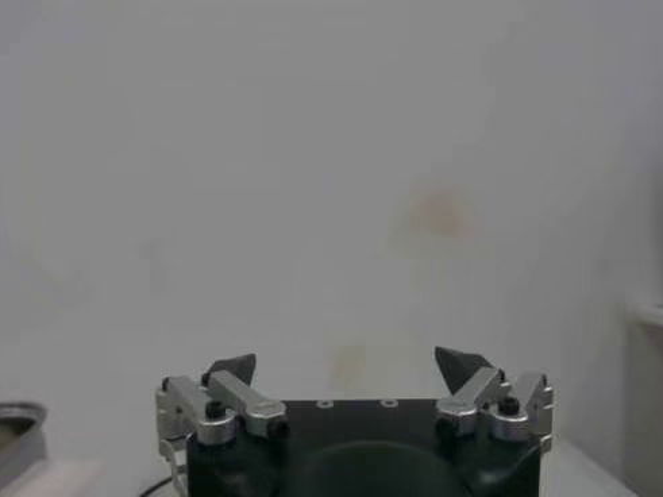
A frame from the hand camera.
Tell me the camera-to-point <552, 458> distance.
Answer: 22.0 inches
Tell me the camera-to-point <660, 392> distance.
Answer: 24.4 inches
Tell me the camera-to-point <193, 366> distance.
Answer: 23.1 inches
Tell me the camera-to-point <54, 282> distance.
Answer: 22.9 inches
